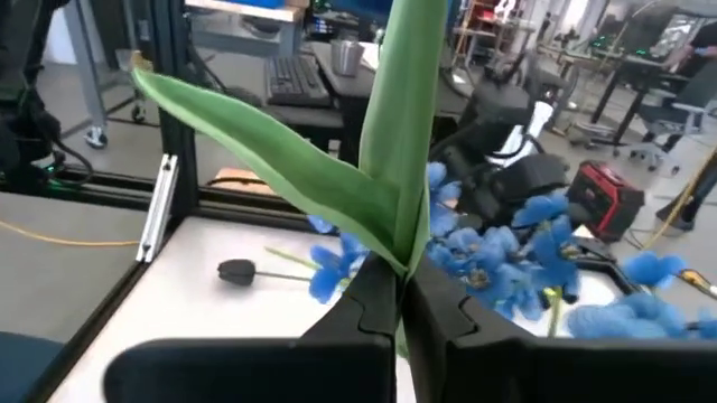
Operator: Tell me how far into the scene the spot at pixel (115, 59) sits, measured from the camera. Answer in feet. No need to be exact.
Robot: Approx. 8 ft.
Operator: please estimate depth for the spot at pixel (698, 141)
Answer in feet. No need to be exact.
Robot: Approx. 13 ft.
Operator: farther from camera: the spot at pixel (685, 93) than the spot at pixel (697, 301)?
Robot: Yes.
